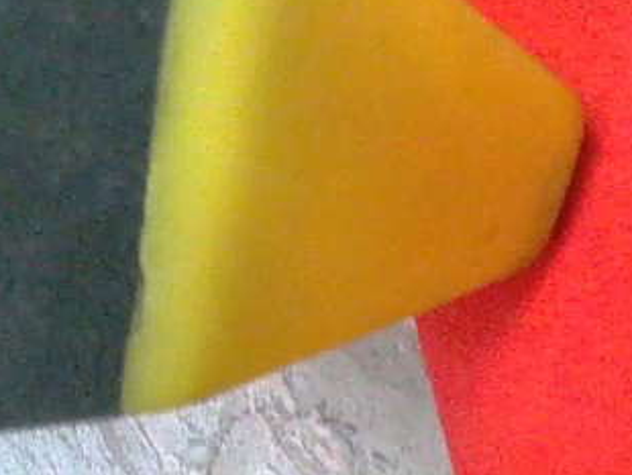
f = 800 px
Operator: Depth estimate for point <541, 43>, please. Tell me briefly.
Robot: Around 74 mm.
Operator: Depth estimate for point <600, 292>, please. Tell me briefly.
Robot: Around 71 mm.
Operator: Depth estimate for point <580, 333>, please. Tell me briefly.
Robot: Around 73 mm.
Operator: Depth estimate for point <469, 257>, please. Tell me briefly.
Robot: Around 64 mm.
